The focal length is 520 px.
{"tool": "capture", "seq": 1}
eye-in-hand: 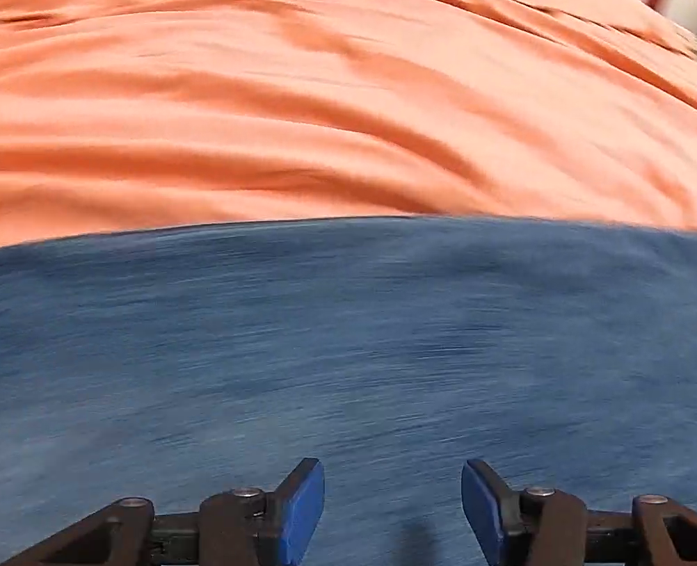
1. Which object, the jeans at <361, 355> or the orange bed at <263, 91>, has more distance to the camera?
Of the jeans at <361, 355> and the orange bed at <263, 91>, the one sitting further away is the orange bed.
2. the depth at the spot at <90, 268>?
The camera sees the spot at <90, 268> at a depth of 9.8 inches.
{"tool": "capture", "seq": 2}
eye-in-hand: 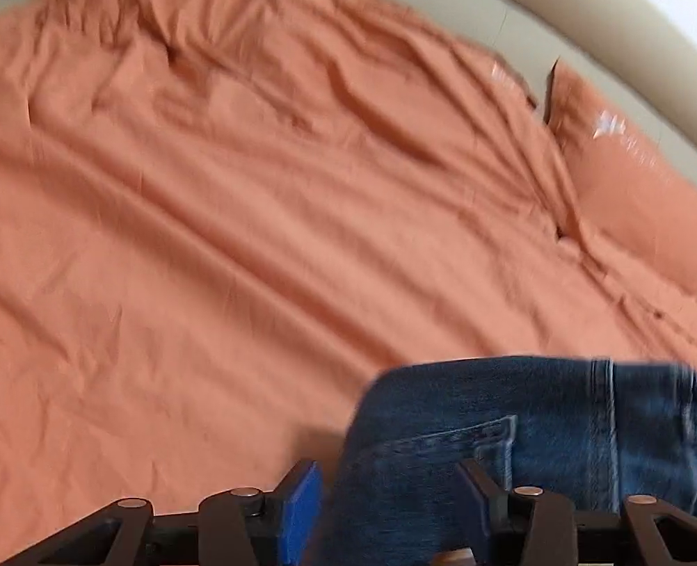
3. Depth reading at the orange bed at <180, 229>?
Measured from the camera, the orange bed at <180, 229> is 15.3 inches away.
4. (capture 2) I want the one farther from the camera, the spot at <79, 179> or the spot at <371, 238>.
Of the spot at <79, 179> and the spot at <371, 238>, the one sitting further away is the spot at <371, 238>.
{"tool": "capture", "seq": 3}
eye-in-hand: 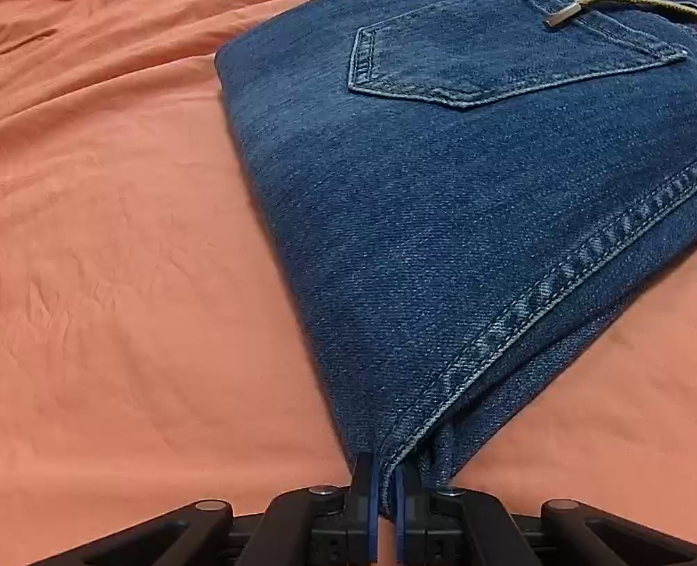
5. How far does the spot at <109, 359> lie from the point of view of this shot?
In this image, the depth of the spot at <109, 359> is roughly 7.6 inches.
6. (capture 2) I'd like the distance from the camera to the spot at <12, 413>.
The spot at <12, 413> has a depth from the camera of 9.2 inches.
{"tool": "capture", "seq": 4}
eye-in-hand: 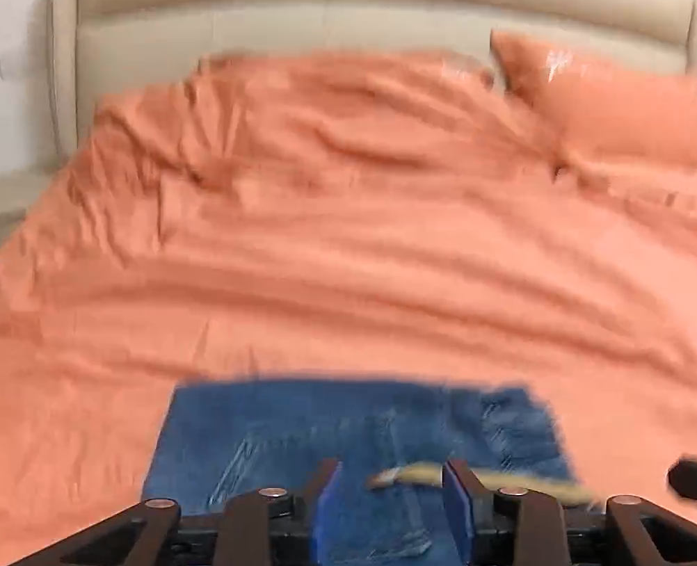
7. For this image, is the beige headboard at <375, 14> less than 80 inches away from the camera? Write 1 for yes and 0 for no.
1
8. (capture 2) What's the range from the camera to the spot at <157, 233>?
The camera sees the spot at <157, 233> at a depth of 14.9 inches.
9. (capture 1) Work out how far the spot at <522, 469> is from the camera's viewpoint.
The z-distance from the camera to the spot at <522, 469> is 7.9 inches.
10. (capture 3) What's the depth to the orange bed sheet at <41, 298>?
The camera sees the orange bed sheet at <41, 298> at a depth of 8.9 inches.
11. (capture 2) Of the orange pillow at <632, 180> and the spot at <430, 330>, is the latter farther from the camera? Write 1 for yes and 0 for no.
0
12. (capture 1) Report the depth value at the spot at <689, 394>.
The spot at <689, 394> lies at roughly 9.3 inches from the camera.
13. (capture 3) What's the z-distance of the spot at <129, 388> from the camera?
The spot at <129, 388> has a depth from the camera of 7.2 inches.
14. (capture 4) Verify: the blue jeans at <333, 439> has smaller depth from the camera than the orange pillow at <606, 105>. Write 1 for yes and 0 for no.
1
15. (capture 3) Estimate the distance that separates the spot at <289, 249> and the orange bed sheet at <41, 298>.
The direct distance between the spot at <289, 249> and the orange bed sheet at <41, 298> works out to 5.4 inches.
